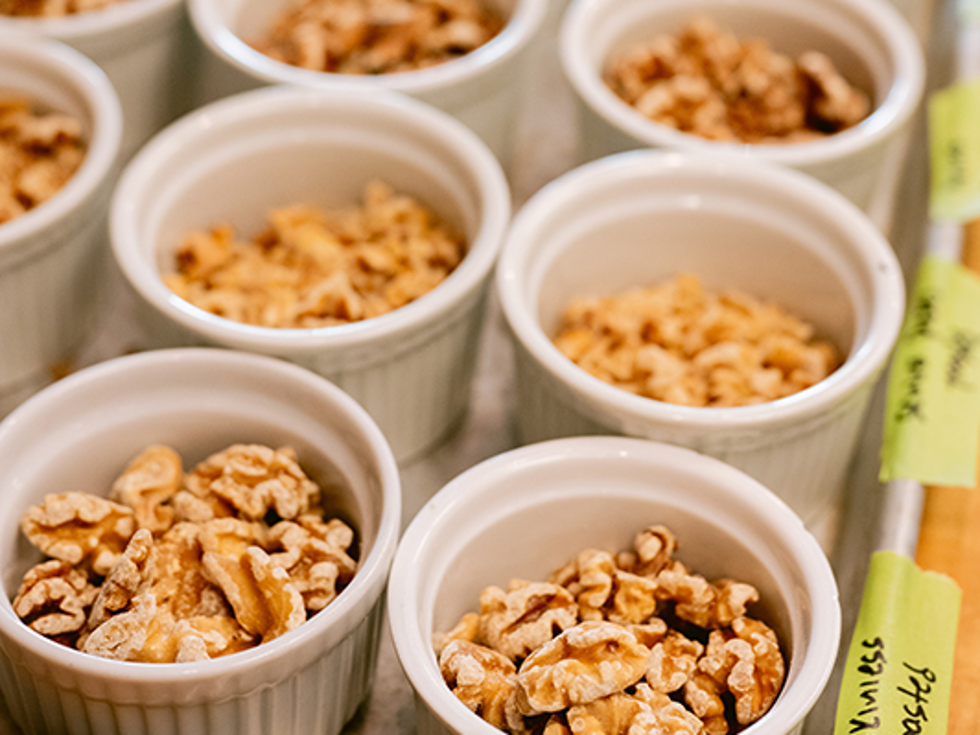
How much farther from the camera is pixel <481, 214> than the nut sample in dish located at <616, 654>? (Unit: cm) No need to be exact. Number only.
10
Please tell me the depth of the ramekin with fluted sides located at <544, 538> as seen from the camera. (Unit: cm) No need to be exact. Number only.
52
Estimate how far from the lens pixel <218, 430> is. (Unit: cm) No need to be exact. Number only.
53
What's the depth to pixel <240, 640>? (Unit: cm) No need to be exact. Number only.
49
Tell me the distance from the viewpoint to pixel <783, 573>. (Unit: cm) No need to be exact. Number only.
50
